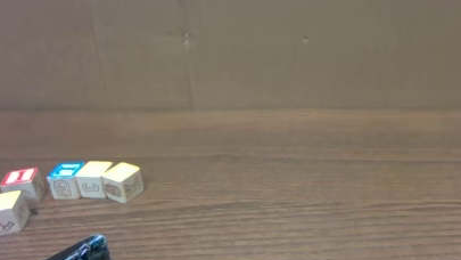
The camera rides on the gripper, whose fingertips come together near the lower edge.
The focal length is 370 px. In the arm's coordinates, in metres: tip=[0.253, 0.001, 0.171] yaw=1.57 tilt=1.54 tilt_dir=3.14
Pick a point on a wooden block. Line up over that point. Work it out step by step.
Wooden block: pixel (6, 209)
Where the gripper would land: below the image
Gap right in the image ≈ -0.275 m
Gap up in the image ≈ 0.210 m
Image right, in the arm's axes = (cos(yaw), sin(yaw)) = (cos(1.57), sin(1.57)) = (0.001, 1.000)
Image up, in the arm's axes = (-sin(yaw), cos(yaw)) = (-1.000, 0.001)
Move = gap right * image right + gap up * image up = -0.275 * (0.001, 1.000) + 0.210 * (-1.000, 0.001) = (-0.210, -0.275) m
New position = tip + move = (0.253, 0.001) + (-0.210, -0.275) = (0.043, -0.274) m
Distance to move = sqrt((-0.210)^2 + (-0.275)^2) = 0.346 m
Already lined up (within 0.02 m)? 0.346 >= 0.02, so no
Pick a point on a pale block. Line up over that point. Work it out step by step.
Pale block: pixel (122, 179)
Where the gripper would land: below the image
Gap right in the image ≈ -0.180 m
Gap up in the image ≈ 0.257 m
Image right, in the arm's axes = (cos(yaw), sin(yaw)) = (cos(1.57), sin(1.57)) = (0.001, 1.000)
Image up, in the arm's axes = (-sin(yaw), cos(yaw)) = (-1.000, 0.001)
Move = gap right * image right + gap up * image up = -0.180 * (0.001, 1.000) + 0.257 * (-1.000, 0.001) = (-0.257, -0.180) m
New position = tip + move = (0.253, 0.001) + (-0.257, -0.180) = (-0.004, -0.179) m
Distance to move = sqrt((-0.257)^2 + (-0.180)^2) = 0.314 m
Already lined up (within 0.02 m)? 0.314 >= 0.02, so no
